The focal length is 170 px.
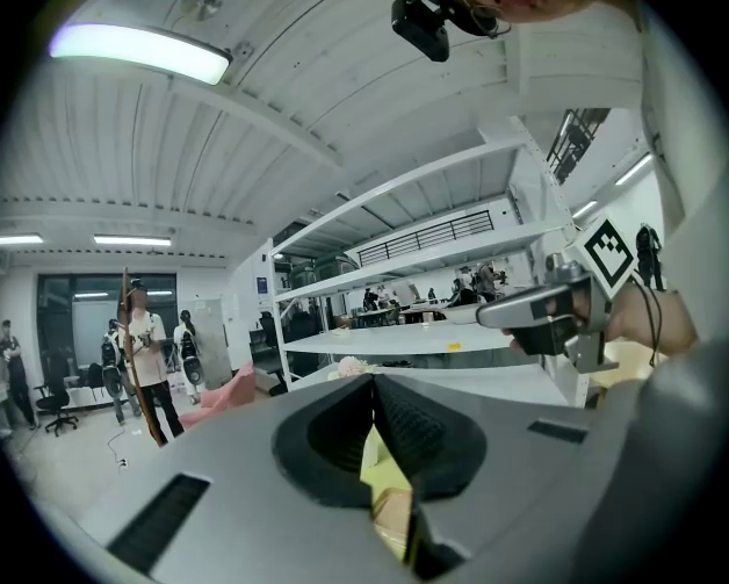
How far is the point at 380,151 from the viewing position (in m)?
1.479

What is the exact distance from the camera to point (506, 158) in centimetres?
63.1

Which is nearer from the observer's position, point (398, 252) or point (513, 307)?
point (513, 307)

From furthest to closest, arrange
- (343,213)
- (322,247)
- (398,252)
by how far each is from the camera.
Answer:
(398,252)
(322,247)
(343,213)

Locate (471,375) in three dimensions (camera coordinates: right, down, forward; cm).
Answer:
(77.2, 60.7, 107.9)

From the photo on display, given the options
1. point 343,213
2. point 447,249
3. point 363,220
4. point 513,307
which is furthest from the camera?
point 363,220

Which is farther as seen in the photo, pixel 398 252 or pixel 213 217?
pixel 398 252

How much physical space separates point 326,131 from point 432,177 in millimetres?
1266

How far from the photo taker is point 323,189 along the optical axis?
191.2cm

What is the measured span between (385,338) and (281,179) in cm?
216.3

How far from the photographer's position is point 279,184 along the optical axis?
1.881 metres

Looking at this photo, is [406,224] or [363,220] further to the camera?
[406,224]

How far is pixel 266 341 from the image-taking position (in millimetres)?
3786

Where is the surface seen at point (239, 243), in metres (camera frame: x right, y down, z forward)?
(-2.566, -0.997, 3.100)

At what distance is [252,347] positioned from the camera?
11.714 feet

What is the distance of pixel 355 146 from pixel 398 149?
49.5cm

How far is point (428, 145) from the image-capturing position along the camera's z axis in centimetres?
131.5

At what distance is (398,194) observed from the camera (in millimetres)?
967

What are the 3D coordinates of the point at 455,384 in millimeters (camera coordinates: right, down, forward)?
(610, 628, 1021)

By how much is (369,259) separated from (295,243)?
6.708 m

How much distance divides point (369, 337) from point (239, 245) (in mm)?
3591

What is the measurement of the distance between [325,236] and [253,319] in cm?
360.7

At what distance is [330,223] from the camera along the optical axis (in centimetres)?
119.7
